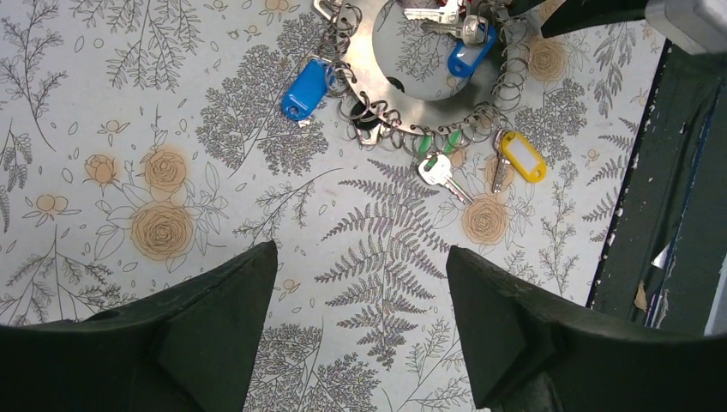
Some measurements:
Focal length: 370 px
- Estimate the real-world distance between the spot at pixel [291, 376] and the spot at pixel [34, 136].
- About 23 centimetres
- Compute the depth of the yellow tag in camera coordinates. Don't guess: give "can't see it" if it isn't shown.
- About 30 centimetres
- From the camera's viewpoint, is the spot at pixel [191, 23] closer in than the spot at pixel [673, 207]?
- Yes
